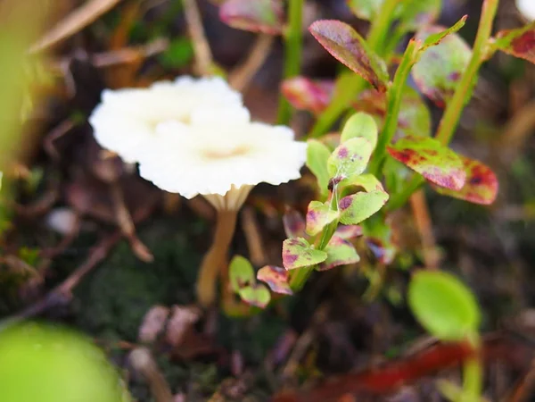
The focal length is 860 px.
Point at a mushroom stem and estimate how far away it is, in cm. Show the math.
Pixel: (216, 256)
Endpoints: (201, 305), (230, 210)
Span in the image = √((230 − 201)² + (305 − 210)²) = 99 px
Physical span ≈ 1.3 cm
Depth = focal length × physical span / span in the image = 860 × 1.3 / 99 = 11.3 cm
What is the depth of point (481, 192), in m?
0.10
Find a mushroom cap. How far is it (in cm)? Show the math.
Pixel: (221, 157)
Endpoints: (141, 161), (305, 154)
Span in the image = √((305 − 141)² + (161 − 154)²) = 164 px
Physical span ≈ 2.0 cm
Depth = focal length × physical span / span in the image = 860 × 2.0 / 164 = 10.5 cm
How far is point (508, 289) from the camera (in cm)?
13.9
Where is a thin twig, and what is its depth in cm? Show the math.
Pixel: (424, 229)
Endpoints: (416, 191), (433, 268)
Span in the image = √((433 − 416)² + (268 − 191)²) = 79 px
Physical span ≈ 1.3 cm
Depth = focal length × physical span / span in the image = 860 × 1.3 / 79 = 14.2 cm
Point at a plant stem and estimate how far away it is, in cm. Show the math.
Pixel: (393, 106)
Endpoints: (374, 174), (413, 40)
Span in the image = √((413 − 374)² + (174 − 40)²) = 140 px
Physical span ≈ 1.6 cm
Depth = focal length × physical span / span in the image = 860 × 1.6 / 140 = 9.8 cm
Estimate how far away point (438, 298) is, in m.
0.13
